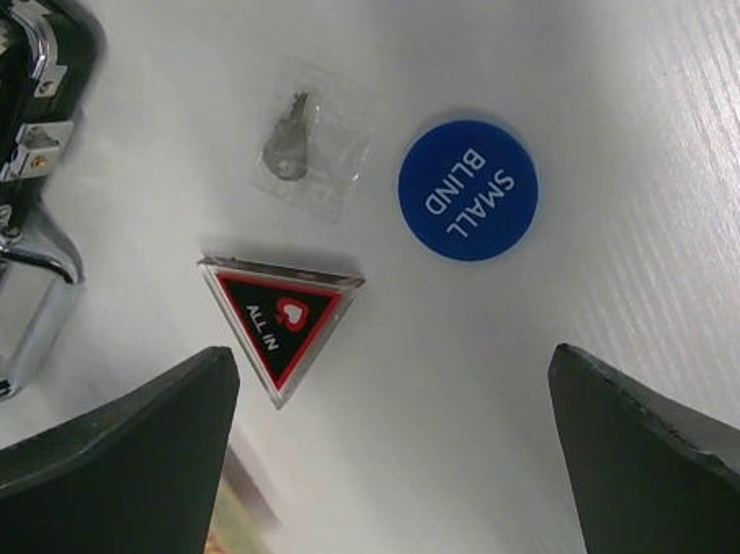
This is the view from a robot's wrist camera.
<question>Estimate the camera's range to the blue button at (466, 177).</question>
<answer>Maybe 8.6 in.</answer>
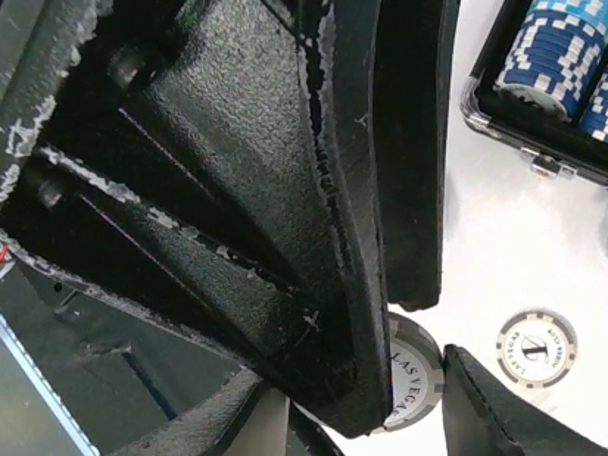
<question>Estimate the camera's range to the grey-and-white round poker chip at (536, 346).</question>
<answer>Maybe 11.9 in.</answer>
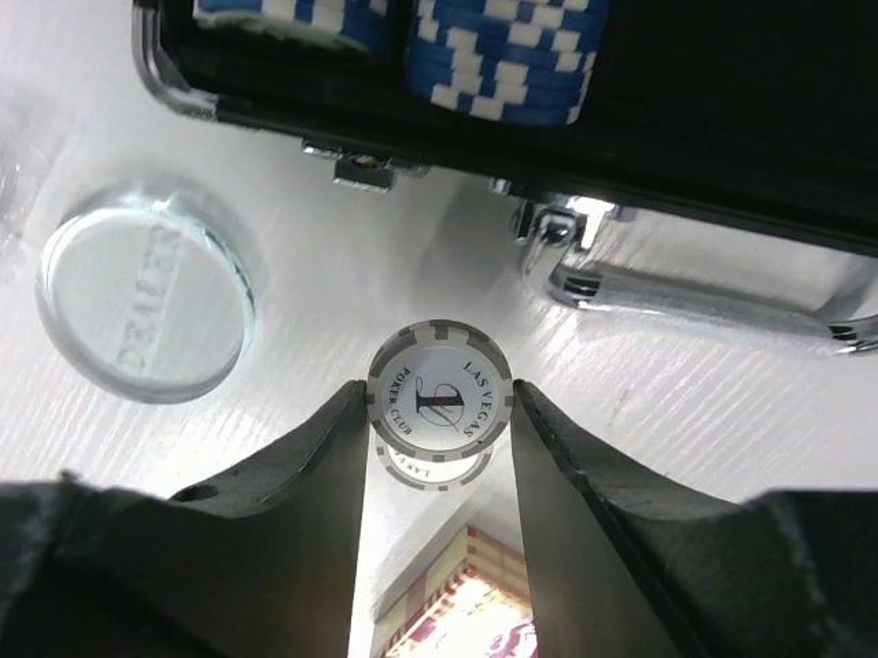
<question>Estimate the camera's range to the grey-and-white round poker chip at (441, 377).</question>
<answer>Maybe 5.4 in.</answer>
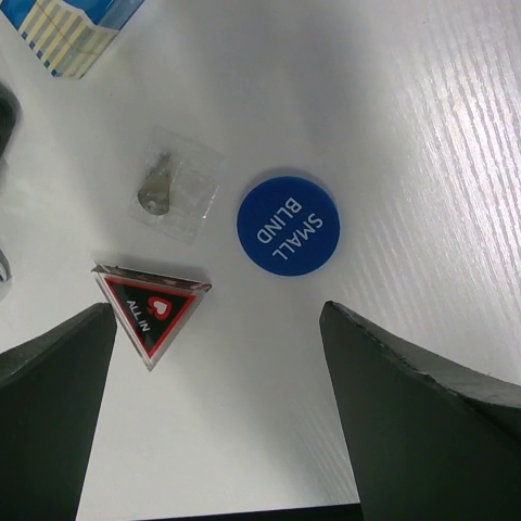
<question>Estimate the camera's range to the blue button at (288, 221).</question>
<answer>Maybe 7.8 in.</answer>
